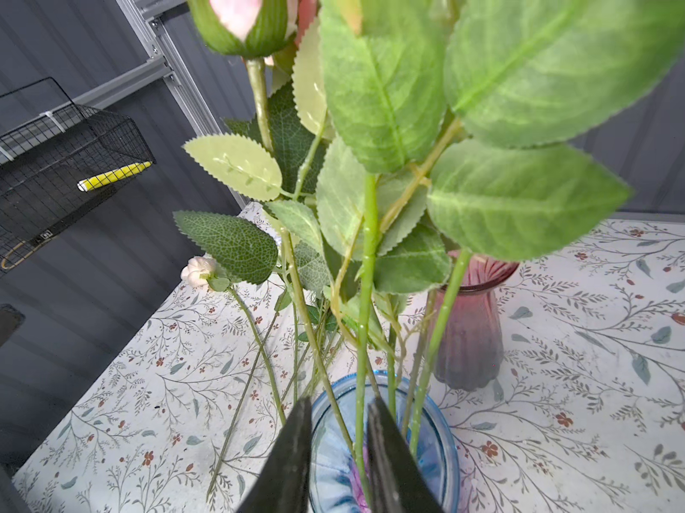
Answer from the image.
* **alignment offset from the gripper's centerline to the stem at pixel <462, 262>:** 5 cm right, 3 cm up
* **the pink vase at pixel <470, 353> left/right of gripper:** Right
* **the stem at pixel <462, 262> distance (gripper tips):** 7 cm
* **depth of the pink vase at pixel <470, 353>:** 32 cm
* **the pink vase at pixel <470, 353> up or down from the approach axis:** Down
